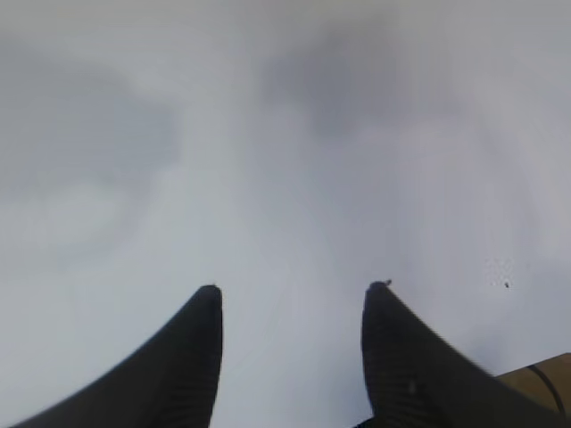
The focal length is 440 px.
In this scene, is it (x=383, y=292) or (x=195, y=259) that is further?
(x=195, y=259)

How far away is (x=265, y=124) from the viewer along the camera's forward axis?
255mm

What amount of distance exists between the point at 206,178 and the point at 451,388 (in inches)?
7.76

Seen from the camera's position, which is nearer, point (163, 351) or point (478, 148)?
point (163, 351)

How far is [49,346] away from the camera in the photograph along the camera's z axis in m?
0.239

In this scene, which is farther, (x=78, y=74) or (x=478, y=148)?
(x=478, y=148)

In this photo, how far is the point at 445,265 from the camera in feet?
0.968

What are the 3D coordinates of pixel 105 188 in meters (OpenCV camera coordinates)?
(-0.097, -0.006, 0.238)

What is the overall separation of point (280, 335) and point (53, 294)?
5.12 inches

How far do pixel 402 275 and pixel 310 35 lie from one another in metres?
0.161

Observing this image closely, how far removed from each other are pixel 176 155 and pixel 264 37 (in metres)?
0.083

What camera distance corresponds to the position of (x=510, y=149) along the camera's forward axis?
29.6cm

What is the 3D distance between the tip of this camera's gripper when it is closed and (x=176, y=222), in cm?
14.5

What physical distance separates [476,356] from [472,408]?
277 mm

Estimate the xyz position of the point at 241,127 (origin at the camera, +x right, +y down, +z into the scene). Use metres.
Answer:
(-0.026, -0.042, 0.252)

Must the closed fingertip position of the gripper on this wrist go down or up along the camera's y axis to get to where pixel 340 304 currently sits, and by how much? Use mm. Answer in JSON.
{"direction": "down", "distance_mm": 35}

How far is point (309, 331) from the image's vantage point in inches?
10.85

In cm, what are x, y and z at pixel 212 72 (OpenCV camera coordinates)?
(-4.1, -7.1, 24.5)

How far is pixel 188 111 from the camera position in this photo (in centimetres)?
24.4

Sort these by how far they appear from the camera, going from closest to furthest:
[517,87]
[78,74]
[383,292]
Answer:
1. [383,292]
2. [78,74]
3. [517,87]

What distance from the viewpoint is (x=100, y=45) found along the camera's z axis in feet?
0.756

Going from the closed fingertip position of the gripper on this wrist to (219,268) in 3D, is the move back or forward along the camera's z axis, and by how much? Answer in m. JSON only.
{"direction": "forward", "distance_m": 0.137}

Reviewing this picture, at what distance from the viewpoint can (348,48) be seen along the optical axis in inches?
10.33

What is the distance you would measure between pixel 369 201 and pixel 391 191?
16 mm

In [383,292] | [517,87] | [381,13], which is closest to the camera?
[383,292]

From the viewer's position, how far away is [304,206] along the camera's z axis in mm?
266

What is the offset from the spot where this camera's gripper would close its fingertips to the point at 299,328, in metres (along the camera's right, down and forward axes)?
(0.006, 0.049, 0.153)
